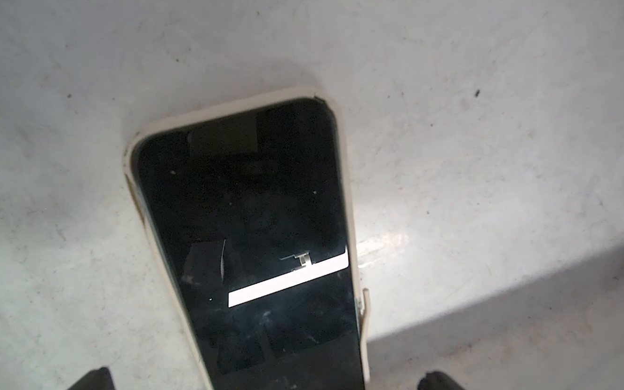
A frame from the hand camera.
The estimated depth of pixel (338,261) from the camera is 0.140 m.
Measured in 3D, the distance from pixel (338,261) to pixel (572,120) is 0.109 m.
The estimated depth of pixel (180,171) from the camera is 0.112 m.
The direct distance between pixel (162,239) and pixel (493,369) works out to 0.184 m.
